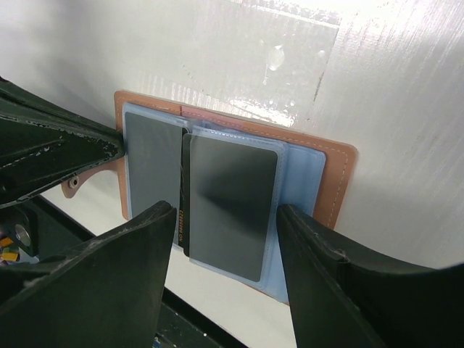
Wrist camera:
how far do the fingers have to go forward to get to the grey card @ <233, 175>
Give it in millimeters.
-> 18mm
